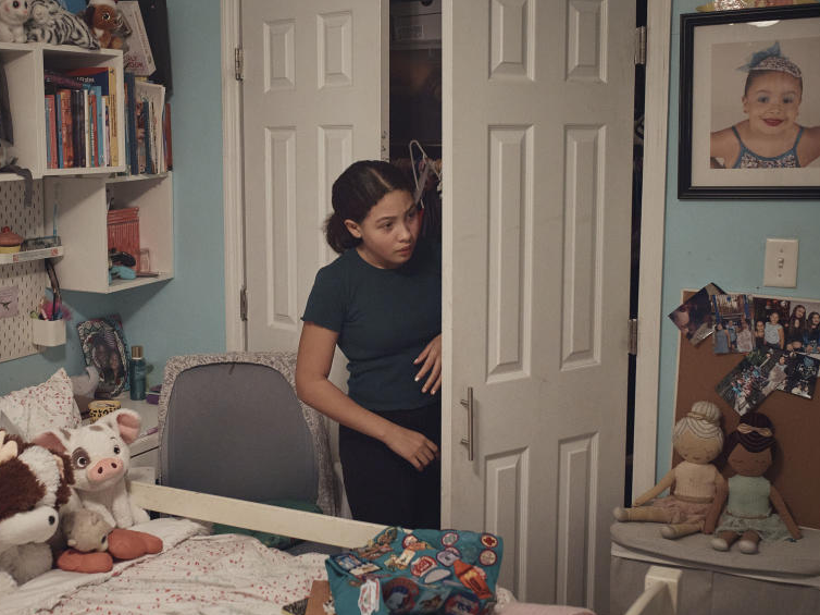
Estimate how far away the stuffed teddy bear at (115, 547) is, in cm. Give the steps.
Edge pixels: (58, 568), (151, 534)
True span ≈ 21.9 cm
Apparent span = √((151 − 58)² + (568 − 534)²) = 99 px
Focal length ≈ 1000 px
Depth = focal length × true span / apparent span = 1000 × 21.9 / 99 = 221.2 cm
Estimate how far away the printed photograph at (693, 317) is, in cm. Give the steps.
Edge pixels: (682, 333), (725, 292)
True span ≈ 15.5 cm
Apparent span = √((725 − 682)² + (333 − 292)²) = 59 px
Depth = focal length × true span / apparent span = 1000 × 15.5 / 59 = 262.7 cm
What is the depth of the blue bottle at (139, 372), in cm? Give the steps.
Edge pixels: (138, 345), (138, 400)
True span ≈ 18.8 cm
Apparent span = 400 − 345 = 55 px
Depth = focal length × true span / apparent span = 1000 × 18.8 / 55 = 341.8 cm
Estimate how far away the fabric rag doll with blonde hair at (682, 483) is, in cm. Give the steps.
Edge pixels: (708, 401), (623, 522)
True span ≈ 36.9 cm
Apparent span = √((708 − 623)² + (522 − 401)²) = 148 px
Depth = focal length × true span / apparent span = 1000 × 36.9 / 148 = 249.3 cm
